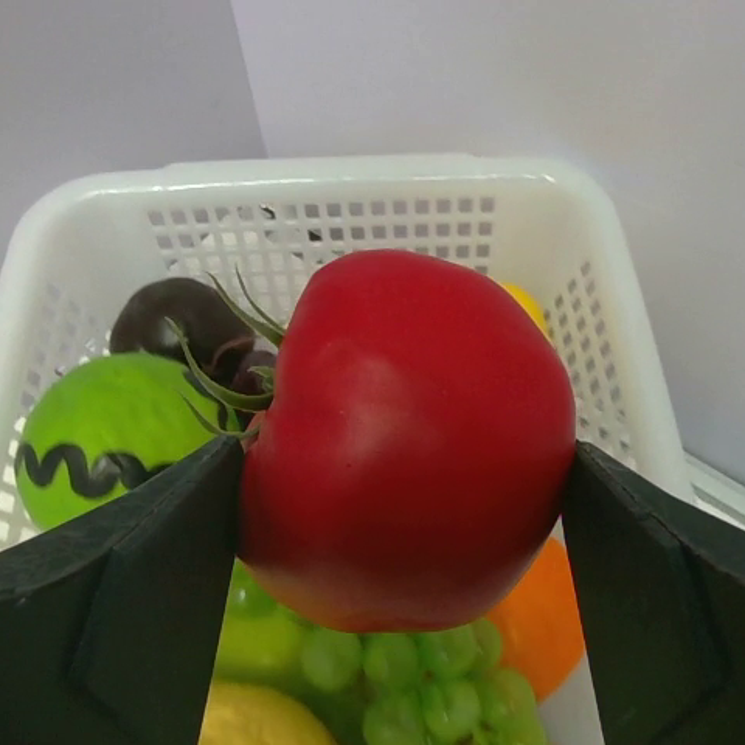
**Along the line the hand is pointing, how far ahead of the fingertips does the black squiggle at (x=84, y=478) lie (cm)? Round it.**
4

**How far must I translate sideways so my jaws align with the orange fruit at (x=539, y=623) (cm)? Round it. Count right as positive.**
+5

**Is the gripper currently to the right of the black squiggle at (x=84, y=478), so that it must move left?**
Yep

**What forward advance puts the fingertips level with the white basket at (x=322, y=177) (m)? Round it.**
0.18

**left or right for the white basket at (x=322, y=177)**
left

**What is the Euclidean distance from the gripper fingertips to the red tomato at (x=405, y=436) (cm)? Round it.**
4

